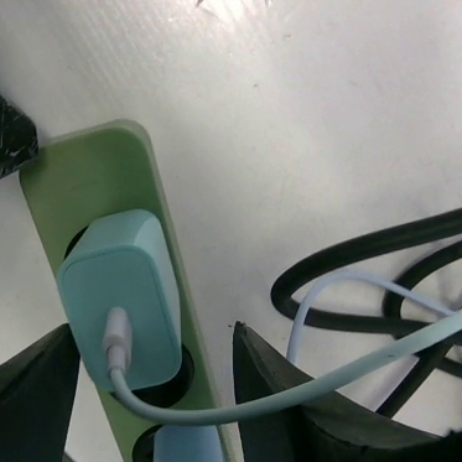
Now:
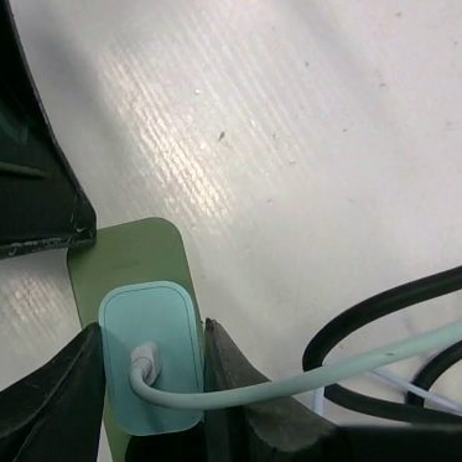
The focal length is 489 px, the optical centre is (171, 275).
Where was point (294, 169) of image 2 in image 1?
[288, 43]
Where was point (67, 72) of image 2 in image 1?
out of view
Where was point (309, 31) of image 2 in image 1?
out of view
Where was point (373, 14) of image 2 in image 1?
out of view
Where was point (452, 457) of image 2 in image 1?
on the gripper
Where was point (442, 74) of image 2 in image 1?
out of view
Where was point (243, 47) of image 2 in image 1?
out of view
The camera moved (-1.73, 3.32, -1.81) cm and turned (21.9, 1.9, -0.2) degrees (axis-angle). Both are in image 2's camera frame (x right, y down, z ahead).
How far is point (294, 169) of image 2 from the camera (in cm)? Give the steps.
Match in image 1: (288, 43)
Lens distortion: small
With the camera's turn undone = (288, 43) rotated by (-21.9, -1.9, 0.2) degrees = (261, 246)
Shift in y = 246 - 169 = 77 px
Pixels from centre = 246 - 275 = -29 px
Depth = (focal length · move down - pixels from centre · move ahead) / shift = (489 · 3.32 - (-29) · (-1.81)) / 77 = (1623.48 - 52.49) / 77 = 1570.99 / 77 = 20.4 cm
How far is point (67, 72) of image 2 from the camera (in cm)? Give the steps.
Match in image 1: out of view, so can't triangulate
Estimated depth ≈ 20.2 cm
